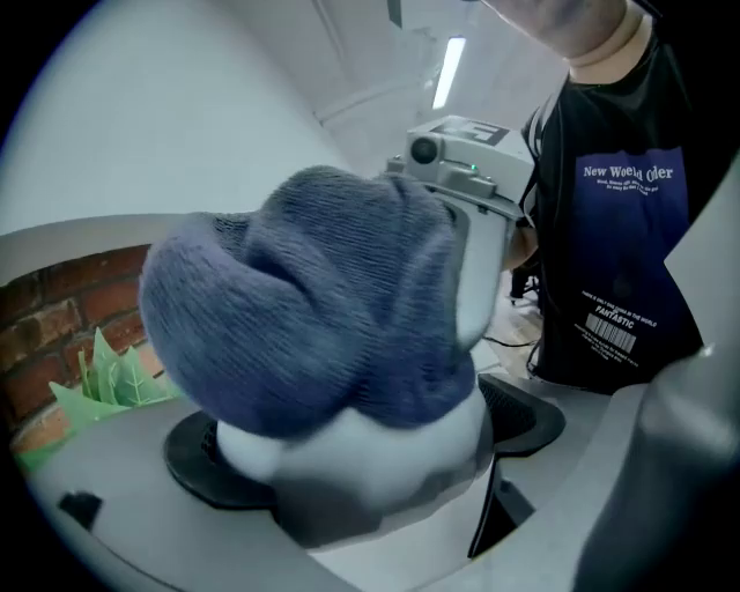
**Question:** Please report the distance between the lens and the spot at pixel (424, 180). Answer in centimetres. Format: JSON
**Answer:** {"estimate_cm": 12.4}

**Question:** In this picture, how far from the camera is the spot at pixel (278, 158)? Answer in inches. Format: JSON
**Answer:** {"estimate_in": 18.5}

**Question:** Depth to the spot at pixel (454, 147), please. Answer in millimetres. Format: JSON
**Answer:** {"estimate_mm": 108}

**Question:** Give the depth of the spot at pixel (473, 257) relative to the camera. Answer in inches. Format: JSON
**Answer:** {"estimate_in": 3.6}

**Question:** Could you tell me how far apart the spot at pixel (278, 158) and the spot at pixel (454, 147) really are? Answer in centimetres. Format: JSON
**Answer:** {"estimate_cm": 64.9}

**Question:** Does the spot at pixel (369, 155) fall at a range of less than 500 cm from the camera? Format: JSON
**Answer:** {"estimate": true}

